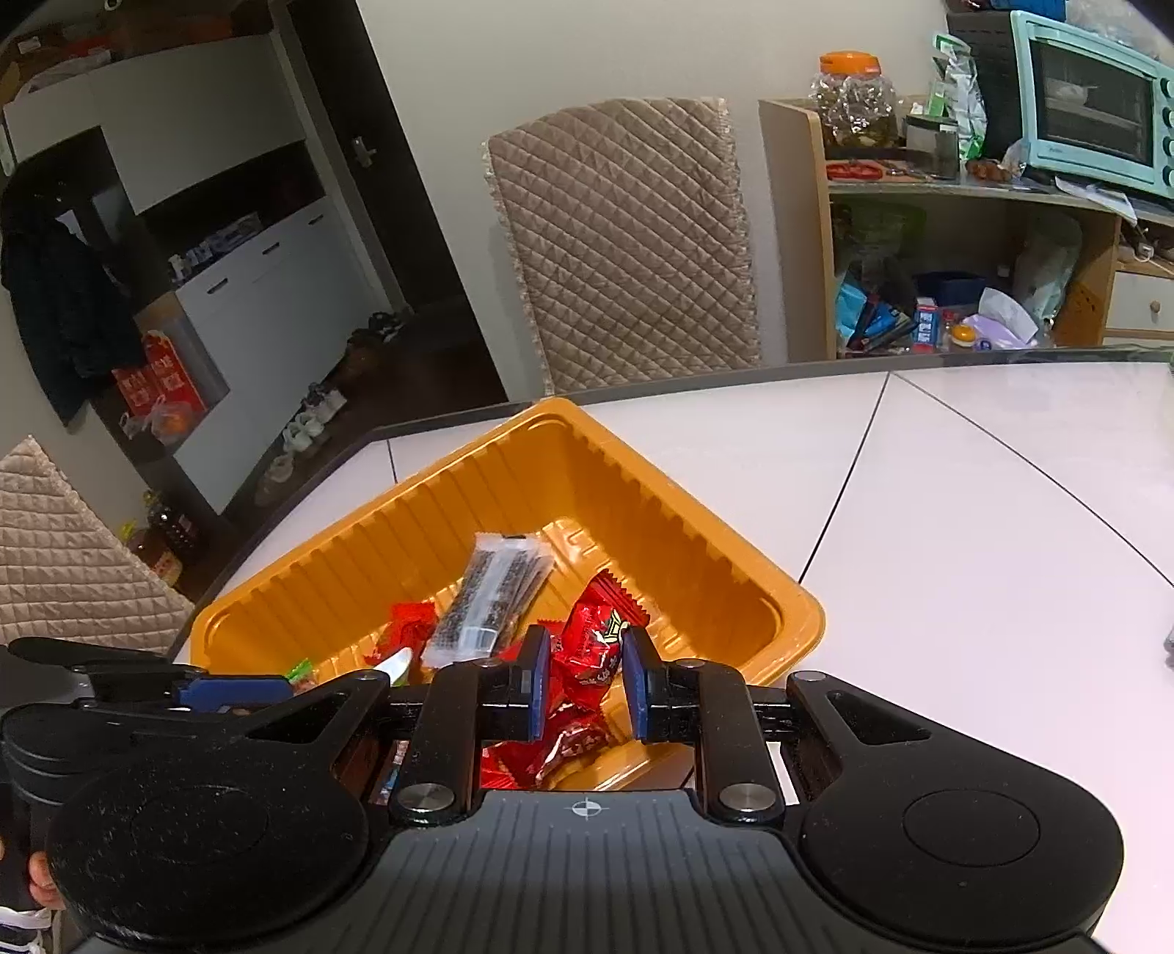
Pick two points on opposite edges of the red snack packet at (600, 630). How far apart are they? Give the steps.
Real span ≈ 2.7 cm
Opposite edges: (572, 676), (625, 591)
Span in pixels = √((625 - 572)² + (676 - 591)²) = 100 px
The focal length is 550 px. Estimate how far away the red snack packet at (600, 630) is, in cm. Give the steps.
Depth = focal length · real span / span in pixels = 550 · 2.7 / 100 = 14.8 cm
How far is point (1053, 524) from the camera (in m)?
0.236
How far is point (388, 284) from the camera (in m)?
2.779
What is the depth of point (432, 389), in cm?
215.0
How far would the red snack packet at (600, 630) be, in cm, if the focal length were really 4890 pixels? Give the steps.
Depth = focal length · real span / span in pixels = 4890 · 2.7 / 100 = 132.0 cm
